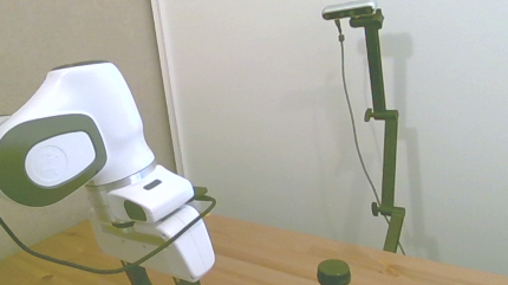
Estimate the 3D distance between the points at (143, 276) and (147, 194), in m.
0.172
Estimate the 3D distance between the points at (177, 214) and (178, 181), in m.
0.038
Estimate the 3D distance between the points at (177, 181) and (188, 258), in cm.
8.3
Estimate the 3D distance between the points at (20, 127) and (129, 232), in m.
0.194
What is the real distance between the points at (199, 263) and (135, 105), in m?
0.186
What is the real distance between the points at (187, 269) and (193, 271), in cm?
0.8
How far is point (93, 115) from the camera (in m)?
0.476
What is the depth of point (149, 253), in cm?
53.7
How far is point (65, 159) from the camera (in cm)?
44.3
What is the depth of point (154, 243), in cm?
52.0
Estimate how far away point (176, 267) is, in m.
0.506
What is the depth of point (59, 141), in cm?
44.0
